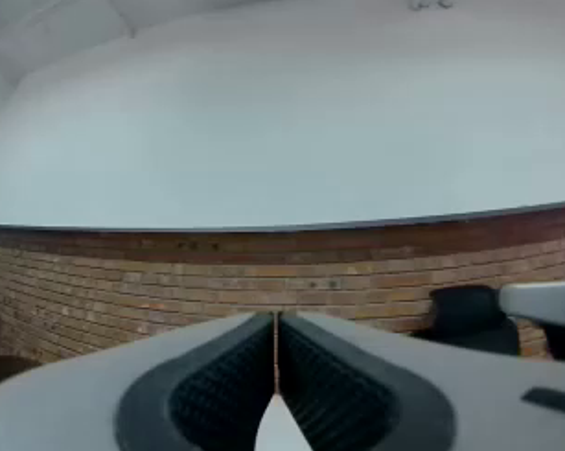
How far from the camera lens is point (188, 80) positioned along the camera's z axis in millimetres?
1446

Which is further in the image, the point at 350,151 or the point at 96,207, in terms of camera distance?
the point at 96,207

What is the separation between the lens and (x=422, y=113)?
111.6 centimetres

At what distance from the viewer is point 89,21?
1.595 meters

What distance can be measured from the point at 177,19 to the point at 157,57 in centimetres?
44.9

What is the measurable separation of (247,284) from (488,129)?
1280mm

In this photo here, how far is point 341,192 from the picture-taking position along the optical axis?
109.8cm

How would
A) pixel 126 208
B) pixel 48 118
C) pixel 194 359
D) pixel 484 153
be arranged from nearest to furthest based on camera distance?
1. pixel 194 359
2. pixel 484 153
3. pixel 126 208
4. pixel 48 118

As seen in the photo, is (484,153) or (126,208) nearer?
(484,153)

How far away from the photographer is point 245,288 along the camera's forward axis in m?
1.218

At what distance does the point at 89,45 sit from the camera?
1821mm

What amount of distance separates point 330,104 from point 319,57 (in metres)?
0.333

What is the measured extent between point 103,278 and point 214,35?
1.652 meters

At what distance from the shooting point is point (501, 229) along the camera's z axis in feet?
3.459

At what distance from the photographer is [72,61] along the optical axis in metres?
1.868

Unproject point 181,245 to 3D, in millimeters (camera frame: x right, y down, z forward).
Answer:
(-497, 109, 1332)

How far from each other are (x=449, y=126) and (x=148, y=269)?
1588 mm

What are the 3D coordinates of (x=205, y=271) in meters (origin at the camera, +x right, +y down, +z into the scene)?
(-0.355, 0.220, 1.272)

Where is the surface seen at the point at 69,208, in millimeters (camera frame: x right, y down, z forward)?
(-1235, -52, 1369)

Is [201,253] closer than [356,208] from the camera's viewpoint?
No

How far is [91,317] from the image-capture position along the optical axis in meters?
1.315

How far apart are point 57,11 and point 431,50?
2.834 m

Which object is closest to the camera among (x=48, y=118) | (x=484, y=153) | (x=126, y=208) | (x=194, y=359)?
(x=194, y=359)
